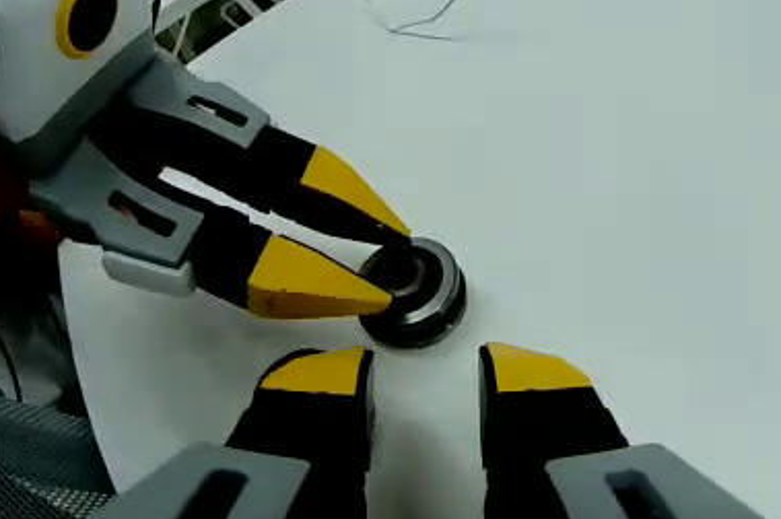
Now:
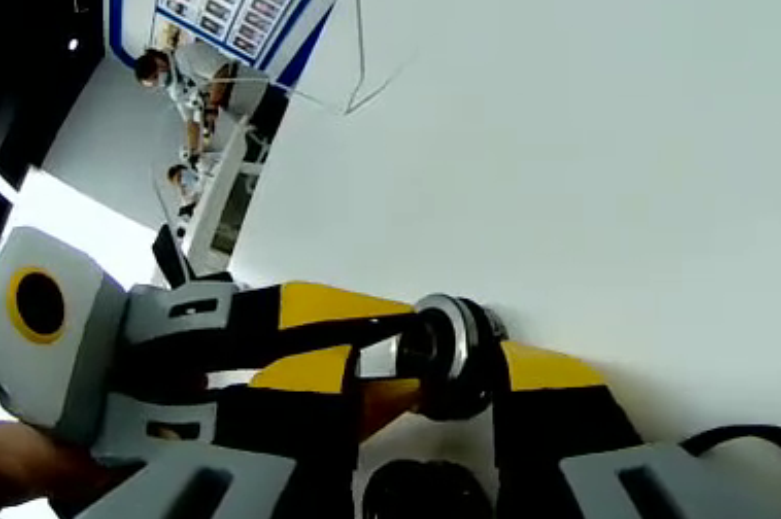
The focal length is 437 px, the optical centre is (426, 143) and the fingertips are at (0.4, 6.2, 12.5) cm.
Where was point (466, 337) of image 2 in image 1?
[448, 293]
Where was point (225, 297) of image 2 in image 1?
[256, 122]
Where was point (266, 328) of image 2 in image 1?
[282, 173]
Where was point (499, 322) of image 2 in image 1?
[462, 293]
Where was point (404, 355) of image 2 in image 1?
[379, 266]
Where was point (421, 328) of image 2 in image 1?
[409, 258]
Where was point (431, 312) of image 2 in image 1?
[428, 254]
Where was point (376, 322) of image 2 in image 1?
[379, 228]
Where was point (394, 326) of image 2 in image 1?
[386, 238]
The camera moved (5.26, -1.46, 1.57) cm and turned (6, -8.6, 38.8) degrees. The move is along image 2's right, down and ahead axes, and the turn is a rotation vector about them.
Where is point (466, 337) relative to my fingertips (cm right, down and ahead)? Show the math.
Match in image 1: (448, 293)
Lens distortion: small
Without the rotation = (448, 293) rotated by (-6, 8.6, -38.8) degrees = (625, 276)
Disparity in x = 625 − 466 = 159 px
Pixels from centre = 625 − 426 = 199 px
Depth = (focal length × move right − pixels from centre × move ahead) / disparity = (437 × 5.26 − 199 × 1.57) / 159 = (2298.62 − 312.43) / 159 = 1986.19 / 159 = 12.5 cm
Right of the camera ≈ 1.2 cm
Down from the camera ≈ 6.0 cm
From the fingertips = (right, down, depth) − fingertips = (1.2, 6.0, 12.5) − (0.4, 6.2, 12.5) = (0.8, -0.2, 0.0) cm
Between the fingers? yes
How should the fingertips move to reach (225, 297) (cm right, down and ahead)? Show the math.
Match in image 1: (256, 122)
Lens distortion: too large to triangulate
Depth by eye ≈ 14.6 cm
Right of the camera ≈ -7.6 cm
Down from the camera ≈ 5.9 cm
From the fingertips = (right, down, depth) − fingertips = (-7.6, 5.9, 14.6) − (0.4, 6.2, 12.5) = (-8.0, -0.3, 2.1) cm
Between the fingers? no
